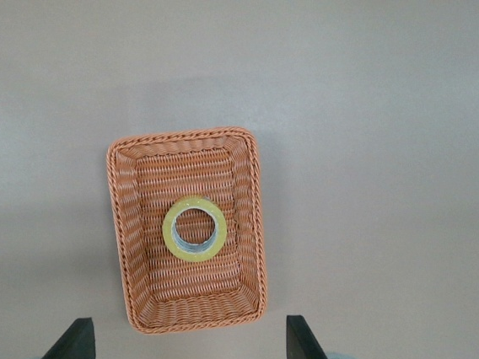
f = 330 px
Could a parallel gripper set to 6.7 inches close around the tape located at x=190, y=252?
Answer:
yes
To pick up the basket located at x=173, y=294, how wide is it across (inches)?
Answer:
roughly 9.5 inches
